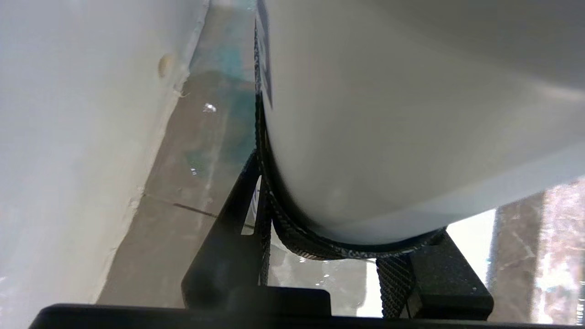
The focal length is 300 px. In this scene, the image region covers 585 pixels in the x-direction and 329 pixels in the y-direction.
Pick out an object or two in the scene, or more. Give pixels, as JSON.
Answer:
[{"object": "white bottle", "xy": [411, 114]}]

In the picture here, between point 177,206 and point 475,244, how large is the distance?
10.30 inches

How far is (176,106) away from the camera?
24.9 cm

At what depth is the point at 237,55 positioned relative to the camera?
26.2 centimetres

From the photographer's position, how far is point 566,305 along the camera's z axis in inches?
8.71

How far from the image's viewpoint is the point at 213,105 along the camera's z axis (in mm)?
252

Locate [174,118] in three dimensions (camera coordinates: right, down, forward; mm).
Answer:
(-102, -40, 247)

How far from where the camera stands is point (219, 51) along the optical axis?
26.1 centimetres

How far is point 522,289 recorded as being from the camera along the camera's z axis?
0.762ft

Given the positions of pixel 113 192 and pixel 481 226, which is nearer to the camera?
pixel 113 192

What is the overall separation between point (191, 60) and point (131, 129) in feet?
0.269

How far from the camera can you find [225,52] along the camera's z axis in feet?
0.858

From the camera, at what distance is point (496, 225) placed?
0.883ft

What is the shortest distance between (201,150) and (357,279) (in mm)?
169

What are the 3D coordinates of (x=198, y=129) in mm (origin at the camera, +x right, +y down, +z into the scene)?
(-82, -30, 248)
